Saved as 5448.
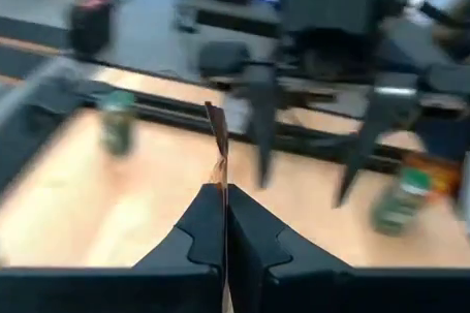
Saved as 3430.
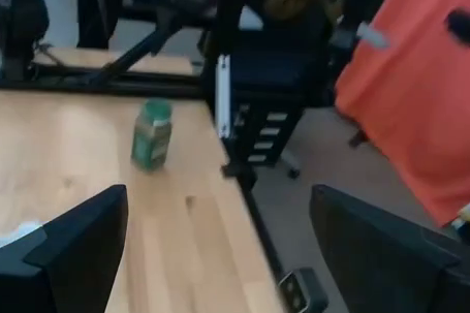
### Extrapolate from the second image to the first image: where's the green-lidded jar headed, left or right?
right

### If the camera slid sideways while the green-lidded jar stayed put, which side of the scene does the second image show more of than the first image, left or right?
right

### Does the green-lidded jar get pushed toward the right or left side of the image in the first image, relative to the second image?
right

